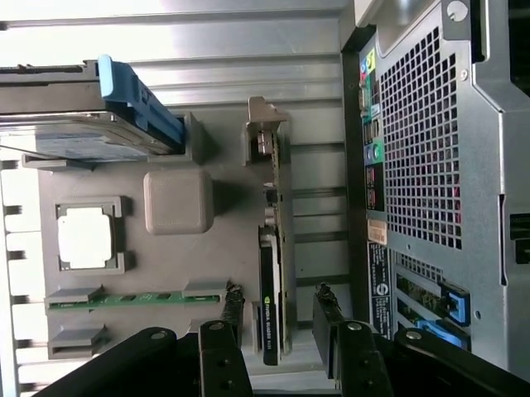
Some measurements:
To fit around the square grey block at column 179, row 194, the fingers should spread 3 cm.
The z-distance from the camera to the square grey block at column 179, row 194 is 14 cm.
